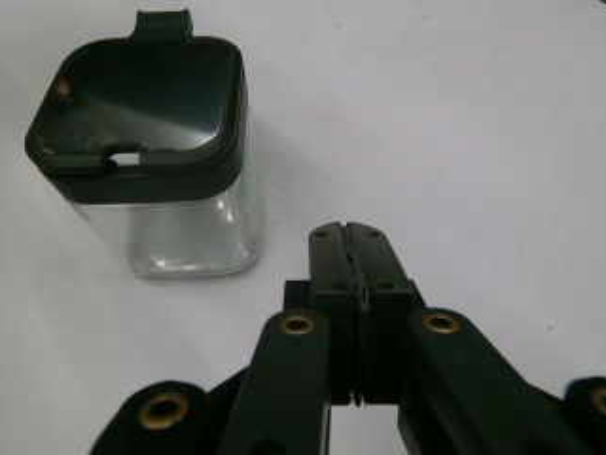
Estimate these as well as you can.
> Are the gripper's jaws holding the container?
No, the jaws are not holding the container.
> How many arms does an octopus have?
An octopus has eight arms.
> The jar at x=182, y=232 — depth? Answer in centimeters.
17.4
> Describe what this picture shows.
A clear container with a black lid stands on a pale surface, with a black gripper with closed jaws in front of it.
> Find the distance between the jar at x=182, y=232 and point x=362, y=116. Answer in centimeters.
15.1
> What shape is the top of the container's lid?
The top of the lid is a square with rounded corners.
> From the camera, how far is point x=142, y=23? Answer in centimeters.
18.1
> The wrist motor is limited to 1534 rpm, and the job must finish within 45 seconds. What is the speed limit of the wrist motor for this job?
The wrist motor is limited to 1534 rpm.
